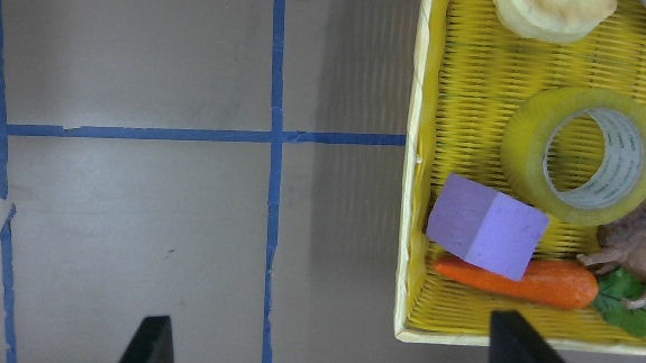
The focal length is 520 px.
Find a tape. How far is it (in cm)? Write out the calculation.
Location: (615, 191)
Edges: (573, 88), (573, 223)
Size in the image = 223 - 88 = 135 px
True size ≈ 11.2 cm
Distance from the camera = focal length · true size / size in the image = 520 · 11.2 / 135 = 43.1 cm
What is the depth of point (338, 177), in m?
0.48
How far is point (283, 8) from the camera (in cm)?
45.8
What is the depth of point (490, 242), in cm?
40.8
